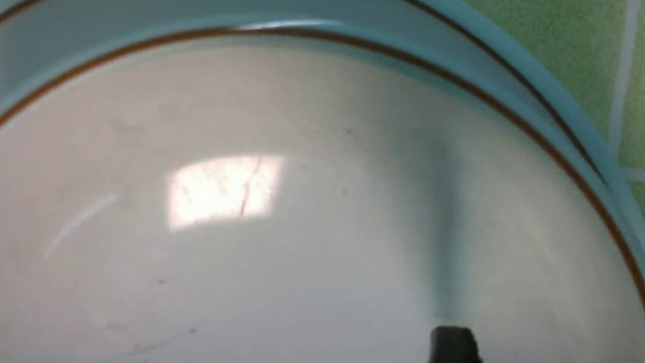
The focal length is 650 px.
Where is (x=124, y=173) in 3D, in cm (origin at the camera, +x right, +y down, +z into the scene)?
(-4.0, -0.2, 13.8)

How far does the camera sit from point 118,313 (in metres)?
0.14

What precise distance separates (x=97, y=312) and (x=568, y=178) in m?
0.10

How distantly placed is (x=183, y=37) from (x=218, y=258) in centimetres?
4.5

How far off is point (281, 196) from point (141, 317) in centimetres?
4.0

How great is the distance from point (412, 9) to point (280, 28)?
0.094 feet

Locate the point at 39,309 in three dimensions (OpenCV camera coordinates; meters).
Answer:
(-0.059, 0.027, 0.143)

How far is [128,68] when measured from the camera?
12.9cm

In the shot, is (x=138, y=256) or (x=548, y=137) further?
(x=138, y=256)

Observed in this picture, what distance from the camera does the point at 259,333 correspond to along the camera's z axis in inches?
5.47

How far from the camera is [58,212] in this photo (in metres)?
0.14

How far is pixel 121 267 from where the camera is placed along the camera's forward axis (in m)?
0.14

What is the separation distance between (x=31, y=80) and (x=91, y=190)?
2.4 cm

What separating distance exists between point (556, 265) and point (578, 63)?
43 millimetres

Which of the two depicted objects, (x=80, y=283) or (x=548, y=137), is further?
(x=80, y=283)

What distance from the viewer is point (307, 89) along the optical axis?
127 millimetres

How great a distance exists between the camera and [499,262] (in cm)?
12.8

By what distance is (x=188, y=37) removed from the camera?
0.413ft

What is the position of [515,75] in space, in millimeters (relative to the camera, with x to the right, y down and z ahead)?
(40, -22, 132)

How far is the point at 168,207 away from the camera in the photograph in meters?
0.14
